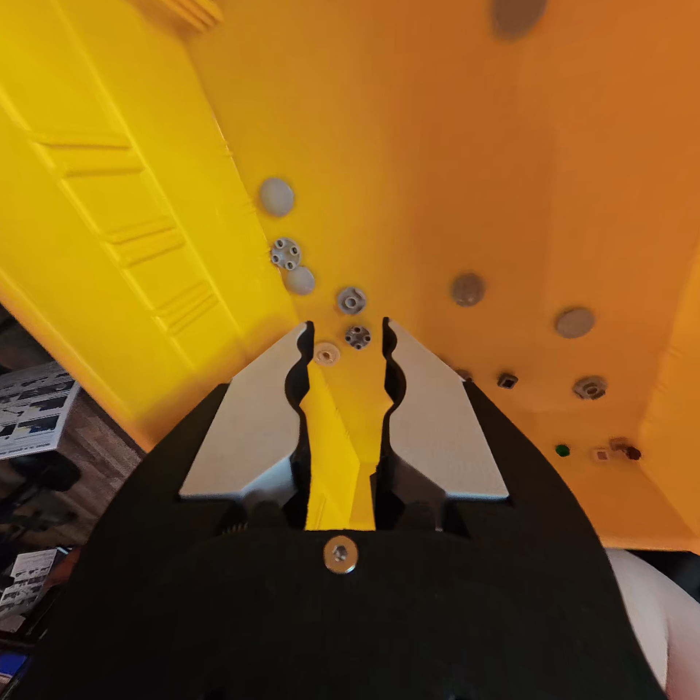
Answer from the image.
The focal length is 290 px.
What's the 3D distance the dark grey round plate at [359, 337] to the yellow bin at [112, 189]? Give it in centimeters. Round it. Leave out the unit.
12
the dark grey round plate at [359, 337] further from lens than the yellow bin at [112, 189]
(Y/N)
Y.
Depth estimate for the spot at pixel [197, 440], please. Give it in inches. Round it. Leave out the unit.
3
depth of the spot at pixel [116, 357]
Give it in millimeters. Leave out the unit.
81
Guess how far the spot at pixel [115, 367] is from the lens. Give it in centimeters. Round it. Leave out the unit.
8
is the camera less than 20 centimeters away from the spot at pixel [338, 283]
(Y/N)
Y.
